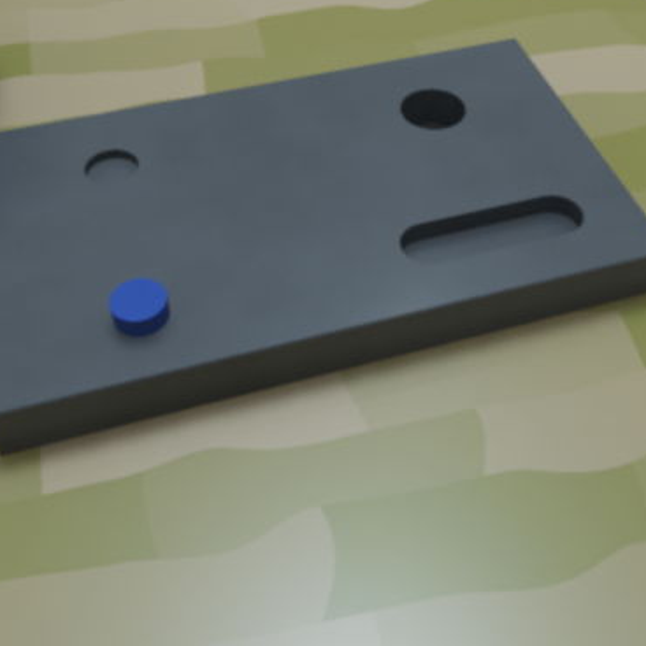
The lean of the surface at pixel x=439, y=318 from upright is 0°.
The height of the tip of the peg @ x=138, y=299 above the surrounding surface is 7mm.
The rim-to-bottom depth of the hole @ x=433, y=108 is 16mm.
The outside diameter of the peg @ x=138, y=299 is 16mm.
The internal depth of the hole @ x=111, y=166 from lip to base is 4mm.
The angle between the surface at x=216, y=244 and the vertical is 90°.
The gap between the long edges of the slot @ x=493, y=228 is 18mm.
